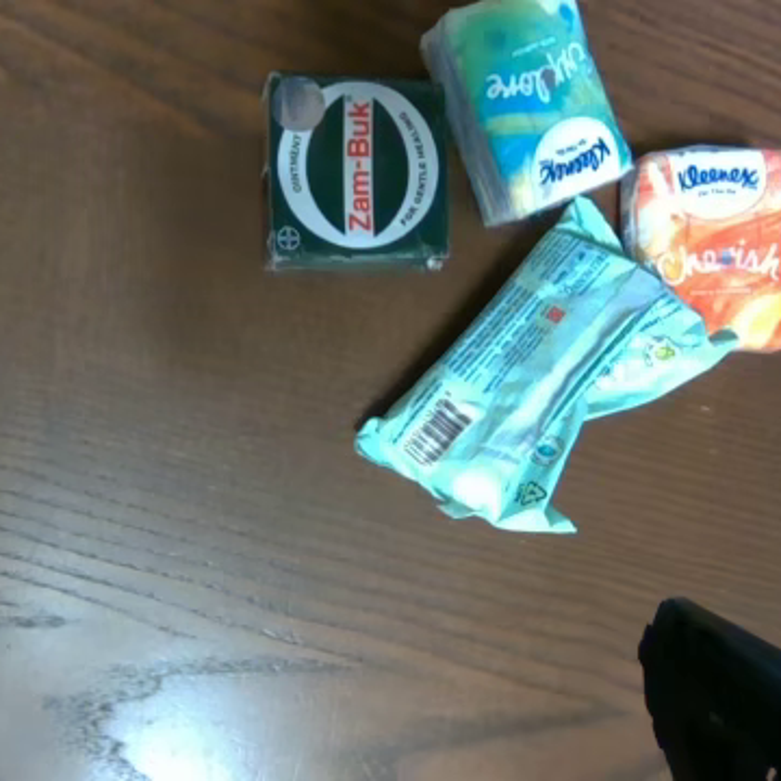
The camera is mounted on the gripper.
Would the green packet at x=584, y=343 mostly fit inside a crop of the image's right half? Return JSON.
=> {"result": "yes"}
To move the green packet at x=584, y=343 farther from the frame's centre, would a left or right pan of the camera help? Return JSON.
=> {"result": "left"}
